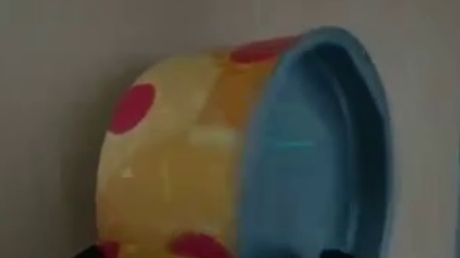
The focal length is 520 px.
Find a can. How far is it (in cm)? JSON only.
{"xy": [246, 168], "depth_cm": 8.3}
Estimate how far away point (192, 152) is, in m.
0.091
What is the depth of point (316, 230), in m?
0.113
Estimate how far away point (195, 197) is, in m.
0.088
